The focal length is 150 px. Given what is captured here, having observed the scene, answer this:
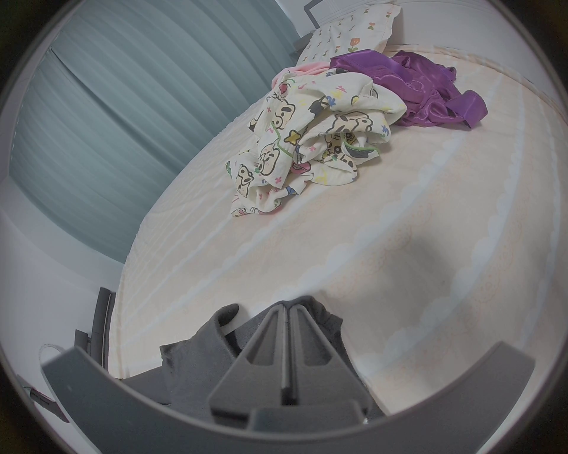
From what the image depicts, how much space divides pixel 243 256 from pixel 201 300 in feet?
0.289

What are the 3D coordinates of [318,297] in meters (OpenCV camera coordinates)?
(0.027, 0.055, 0.113)

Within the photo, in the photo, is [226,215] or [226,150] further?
[226,150]

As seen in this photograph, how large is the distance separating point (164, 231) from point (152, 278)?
17.2 centimetres

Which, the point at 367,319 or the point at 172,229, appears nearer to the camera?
the point at 367,319

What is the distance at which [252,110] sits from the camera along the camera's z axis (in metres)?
0.673

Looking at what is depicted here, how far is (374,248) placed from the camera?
108 mm

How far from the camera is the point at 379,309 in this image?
0.086 metres

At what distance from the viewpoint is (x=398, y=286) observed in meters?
0.087

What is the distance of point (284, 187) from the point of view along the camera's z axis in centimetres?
17.2

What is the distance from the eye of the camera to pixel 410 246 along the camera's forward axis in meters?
0.093

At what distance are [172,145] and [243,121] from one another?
0.907 metres

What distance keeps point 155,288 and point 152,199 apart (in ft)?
4.952

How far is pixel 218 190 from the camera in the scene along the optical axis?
0.319 metres

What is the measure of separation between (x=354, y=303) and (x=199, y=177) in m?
0.572

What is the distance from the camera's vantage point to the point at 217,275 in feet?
0.607

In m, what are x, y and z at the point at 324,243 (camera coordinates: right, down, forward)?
(0.036, 0.014, 0.133)

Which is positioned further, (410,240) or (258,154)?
(258,154)

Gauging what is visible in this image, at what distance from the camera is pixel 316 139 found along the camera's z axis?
14.0cm

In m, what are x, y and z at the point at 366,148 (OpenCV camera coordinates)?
(0.077, -0.074, 0.124)

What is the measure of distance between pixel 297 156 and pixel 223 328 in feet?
0.644

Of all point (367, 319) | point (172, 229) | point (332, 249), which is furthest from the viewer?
point (172, 229)

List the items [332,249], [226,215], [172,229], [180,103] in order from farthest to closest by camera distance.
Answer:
[180,103]
[172,229]
[226,215]
[332,249]
